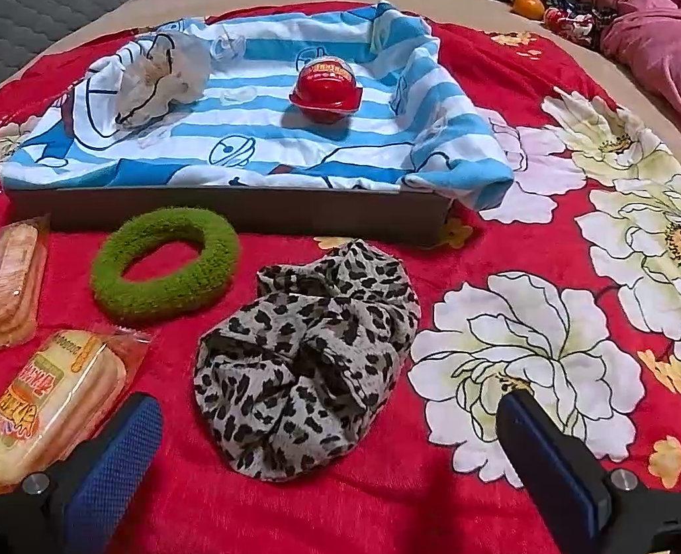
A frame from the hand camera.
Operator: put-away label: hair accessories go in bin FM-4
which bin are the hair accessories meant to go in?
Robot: bin FM-4
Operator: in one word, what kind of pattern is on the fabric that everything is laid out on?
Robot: floral
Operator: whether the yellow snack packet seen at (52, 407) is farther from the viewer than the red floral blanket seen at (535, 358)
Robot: nope
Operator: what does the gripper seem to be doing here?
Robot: sorting small items into a box
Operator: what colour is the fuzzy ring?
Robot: the fuzzy ring is green.
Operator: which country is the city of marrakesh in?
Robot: marrakesh is in morocco.
